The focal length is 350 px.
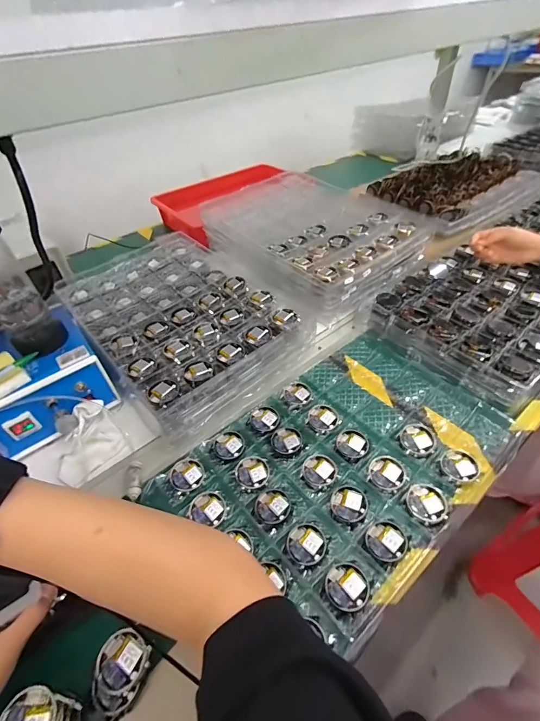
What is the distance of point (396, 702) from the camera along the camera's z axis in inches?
32.39

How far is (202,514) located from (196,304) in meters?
0.364

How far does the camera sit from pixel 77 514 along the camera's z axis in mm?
216

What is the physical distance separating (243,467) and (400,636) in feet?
2.716

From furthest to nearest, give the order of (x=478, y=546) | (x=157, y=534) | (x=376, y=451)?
(x=478, y=546) → (x=376, y=451) → (x=157, y=534)

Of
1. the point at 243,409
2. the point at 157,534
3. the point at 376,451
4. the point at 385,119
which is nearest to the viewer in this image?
the point at 157,534

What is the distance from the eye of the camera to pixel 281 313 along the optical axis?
590 mm

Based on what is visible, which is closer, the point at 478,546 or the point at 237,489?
the point at 237,489

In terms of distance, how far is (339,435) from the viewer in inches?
19.83

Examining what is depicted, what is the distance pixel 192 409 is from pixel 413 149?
1.421 meters

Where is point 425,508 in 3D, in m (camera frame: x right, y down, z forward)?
(0.187, 0.178, 0.420)

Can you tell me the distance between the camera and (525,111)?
1.590 m

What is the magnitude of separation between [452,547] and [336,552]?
86.2 centimetres

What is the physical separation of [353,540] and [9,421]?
461 millimetres

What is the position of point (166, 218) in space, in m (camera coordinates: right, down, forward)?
(-0.313, -0.430, 1.053)

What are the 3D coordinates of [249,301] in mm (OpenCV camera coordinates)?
(-37, -106, 628)

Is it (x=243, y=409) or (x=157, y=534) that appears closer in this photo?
(x=157, y=534)

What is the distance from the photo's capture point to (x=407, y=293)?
2.184ft

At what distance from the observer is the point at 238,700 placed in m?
0.177

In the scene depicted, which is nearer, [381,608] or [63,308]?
[381,608]

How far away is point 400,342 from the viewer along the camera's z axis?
60.8 cm

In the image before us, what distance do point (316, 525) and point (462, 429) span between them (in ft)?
0.827

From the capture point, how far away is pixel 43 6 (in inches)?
20.19
